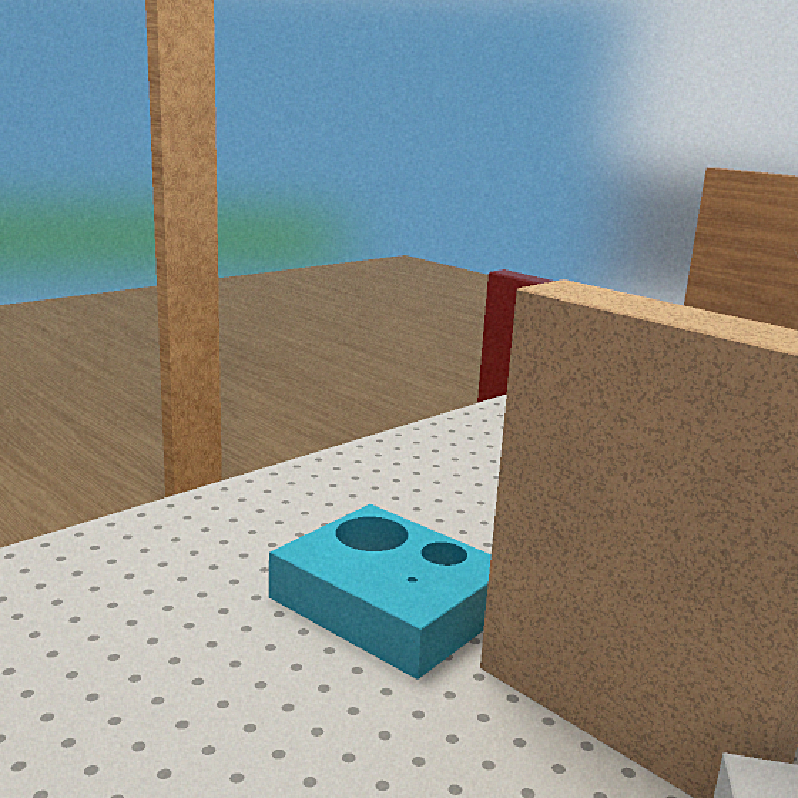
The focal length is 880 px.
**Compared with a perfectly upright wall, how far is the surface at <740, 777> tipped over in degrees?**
Roughly 89 deg.

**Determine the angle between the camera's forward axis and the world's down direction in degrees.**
Roughly 71 deg.

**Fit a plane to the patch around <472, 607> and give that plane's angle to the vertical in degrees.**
Roughly 0 deg.

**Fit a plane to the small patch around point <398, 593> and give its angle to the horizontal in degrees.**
Roughly 0 deg.

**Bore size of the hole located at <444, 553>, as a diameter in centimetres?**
Roughly 2.5 cm.

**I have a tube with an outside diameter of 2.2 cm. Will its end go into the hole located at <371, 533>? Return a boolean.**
True

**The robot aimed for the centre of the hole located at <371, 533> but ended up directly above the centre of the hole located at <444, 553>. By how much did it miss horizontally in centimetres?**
Roughly 4.4 cm.

